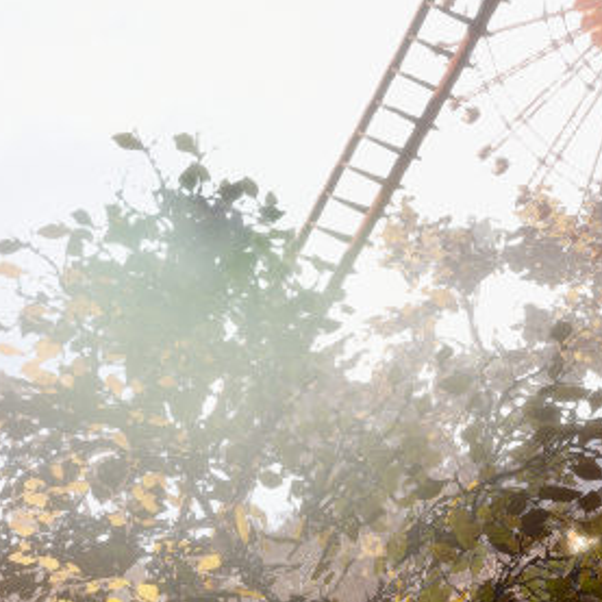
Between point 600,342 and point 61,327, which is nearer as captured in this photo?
point 61,327

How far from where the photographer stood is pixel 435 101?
17.6 m

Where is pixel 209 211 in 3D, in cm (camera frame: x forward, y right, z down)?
(498, -69, -67)

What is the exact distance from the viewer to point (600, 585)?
345cm

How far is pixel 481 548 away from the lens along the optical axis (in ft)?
19.6

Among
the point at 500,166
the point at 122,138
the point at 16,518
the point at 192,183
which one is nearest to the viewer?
the point at 122,138

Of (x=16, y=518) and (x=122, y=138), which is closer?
(x=122, y=138)

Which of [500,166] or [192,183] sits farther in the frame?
[500,166]

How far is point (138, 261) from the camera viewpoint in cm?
485

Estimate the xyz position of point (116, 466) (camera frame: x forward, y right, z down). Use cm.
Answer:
(467, -125, 105)

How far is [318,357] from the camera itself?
17.6ft

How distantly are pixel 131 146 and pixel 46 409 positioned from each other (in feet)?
5.92

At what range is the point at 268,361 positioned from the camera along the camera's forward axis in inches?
220

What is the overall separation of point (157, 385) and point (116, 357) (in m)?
0.38

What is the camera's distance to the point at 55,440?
16.0ft

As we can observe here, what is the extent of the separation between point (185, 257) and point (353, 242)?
13.8m

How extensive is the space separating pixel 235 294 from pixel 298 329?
54 cm

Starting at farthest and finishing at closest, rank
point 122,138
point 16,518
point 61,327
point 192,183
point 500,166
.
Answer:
1. point 500,166
2. point 61,327
3. point 16,518
4. point 192,183
5. point 122,138

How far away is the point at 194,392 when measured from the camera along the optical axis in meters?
5.15

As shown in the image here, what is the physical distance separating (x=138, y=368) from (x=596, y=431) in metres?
3.20

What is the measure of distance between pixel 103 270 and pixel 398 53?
47.1 feet

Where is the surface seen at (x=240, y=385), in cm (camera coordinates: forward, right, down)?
(527, -49, 58)

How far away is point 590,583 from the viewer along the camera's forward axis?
3.46m
